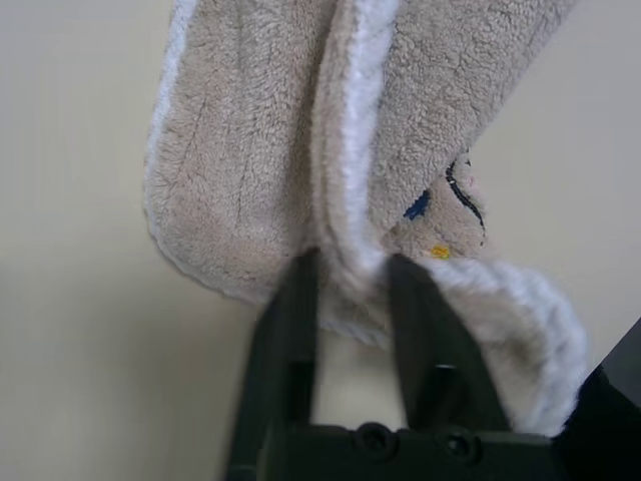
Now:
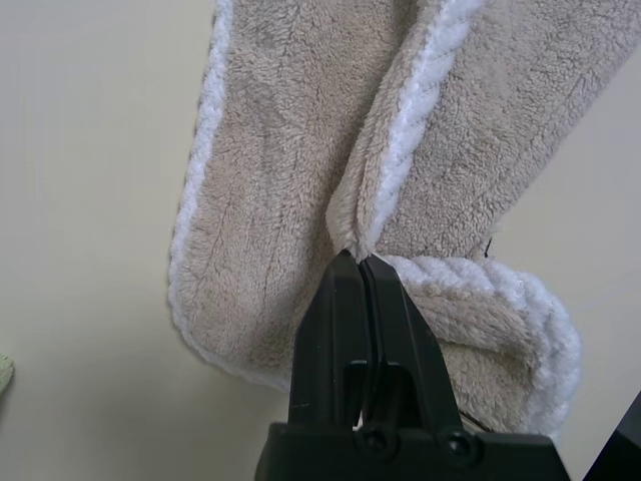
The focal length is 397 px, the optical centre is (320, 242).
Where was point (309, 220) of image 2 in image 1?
[286, 124]
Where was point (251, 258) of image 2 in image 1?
[227, 166]
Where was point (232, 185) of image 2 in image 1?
[208, 84]
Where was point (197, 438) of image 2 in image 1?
[175, 347]
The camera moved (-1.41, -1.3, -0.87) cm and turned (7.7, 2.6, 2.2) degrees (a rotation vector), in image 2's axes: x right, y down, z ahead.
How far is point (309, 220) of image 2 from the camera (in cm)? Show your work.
Same point in image 1: (286, 124)
Lens distortion: small
With the camera's turn undone = (286, 124) rotated by (-7.7, -2.6, -2.2) degrees = (266, 181)
Parallax in x = 266 − 309 = -43 px
Pixels from centre = 266 − 320 = -54 px
Depth = (focal length × move right − pixels from centre × move ahead) / parallax = (397 × (-1.41) − (-54) × (-0.87)) / (-43) = (-559.77 − 46.98) / (-43) = -606.75 / (-43) = 14.1 cm
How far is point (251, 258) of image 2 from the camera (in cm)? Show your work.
Same point in image 1: (227, 166)
Lens distortion: small
With the camera's turn undone = (227, 166) rotated by (-7.7, -2.6, -2.2) degrees = (208, 224)
Parallax in x = 208 − 251 = -43 px
Pixels from centre = 208 − 320 = -112 px
Depth = (focal length × move right − pixels from centre × move ahead) / parallax = (397 × (-1.41) − (-112) × (-0.87)) / (-43) = (-559.77 − 97.44) / (-43) = -657.21 / (-43) = 15.3 cm
